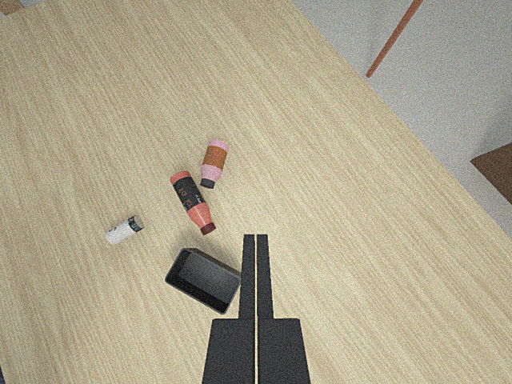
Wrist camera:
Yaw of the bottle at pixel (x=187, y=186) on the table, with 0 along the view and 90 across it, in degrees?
34 deg
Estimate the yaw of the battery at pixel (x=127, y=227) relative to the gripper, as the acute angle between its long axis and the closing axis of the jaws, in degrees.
32 deg
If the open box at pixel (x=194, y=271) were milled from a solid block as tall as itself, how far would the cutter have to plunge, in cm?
6.3 cm
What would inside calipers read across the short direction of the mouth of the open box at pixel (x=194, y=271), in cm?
6.0 cm
